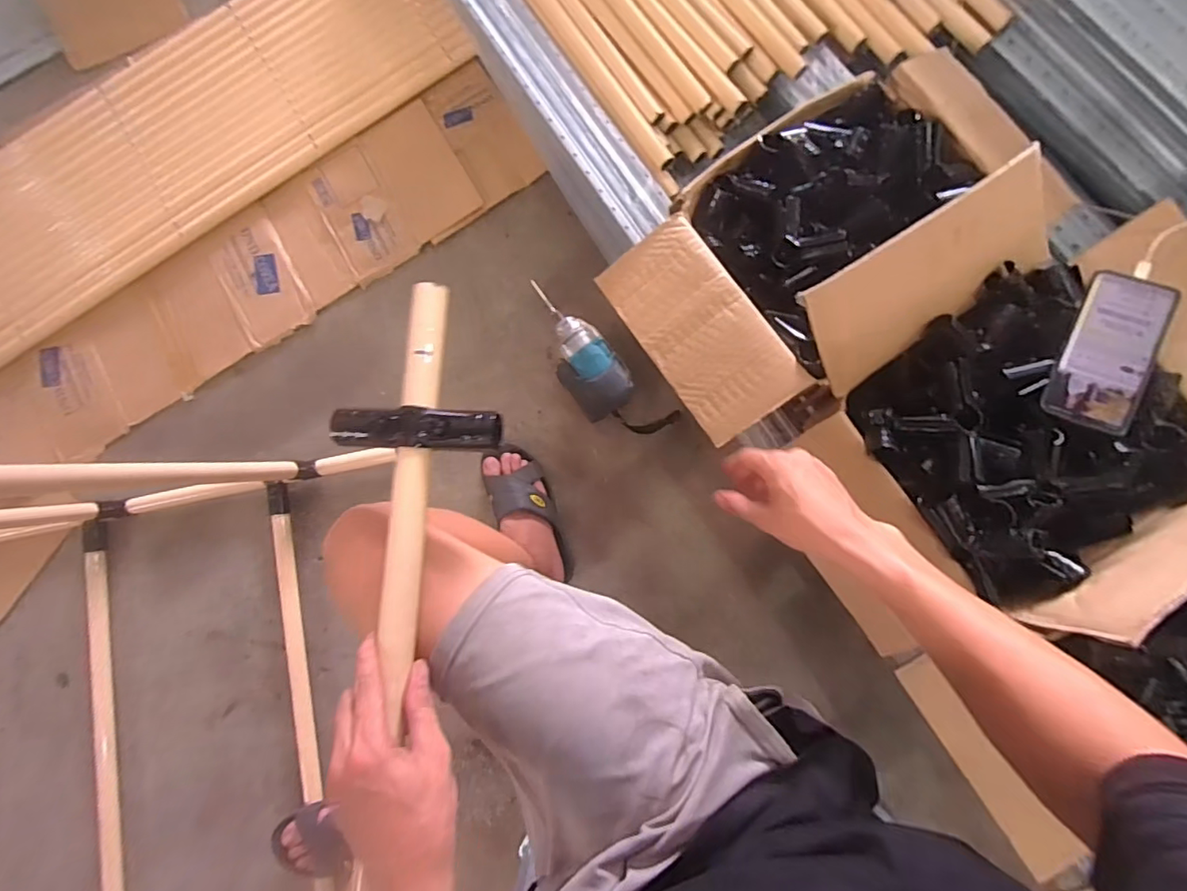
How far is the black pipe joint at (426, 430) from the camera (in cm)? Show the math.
Opposite edges: (329, 424), (502, 430)
Actual size across the view ~ 13.4 cm
Apparent size = sqrt((502 - 329)**2 + (430 - 424)**2) = 173 px
Focal length ~ 560 px
Distance = focal length * actual size / apparent size = 560 * 13.4 / 173 = 43.4 cm
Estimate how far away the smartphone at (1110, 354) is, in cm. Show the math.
Opposite edges: (1141, 278), (1079, 425)
Actual size across the view ~ 16.4 cm
Apparent size = sqrt((1141 - 1079)**2 + (425 - 278)**2) = 160 px
Distance = focal length * actual size / apparent size = 560 * 16.4 / 160 = 57.4 cm
